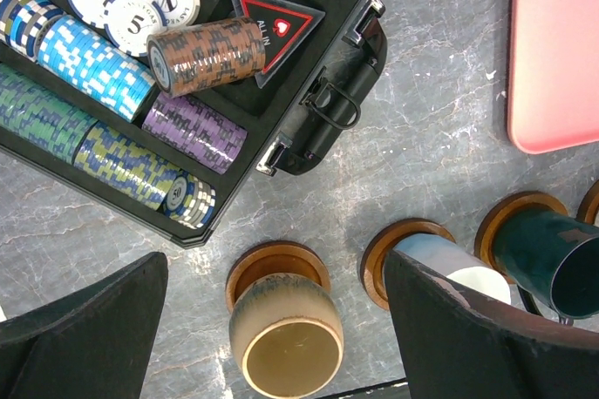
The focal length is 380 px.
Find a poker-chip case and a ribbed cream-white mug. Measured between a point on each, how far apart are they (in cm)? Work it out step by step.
Poker-chip case: pixel (299, 91), depth ≈ 28.4 cm
Ribbed cream-white mug: pixel (284, 322), depth ≈ 29.8 cm
Gap across the image ≈ 17.9 cm
Depth gap = 29.8 - 28.4 = 1.4 cm
Total distance = √(gap across the image² + depth gap²) = √(17.9² + 1.4²) = 18.0 cm
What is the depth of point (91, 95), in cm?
25.6
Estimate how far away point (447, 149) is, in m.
0.38
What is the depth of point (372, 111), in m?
0.35
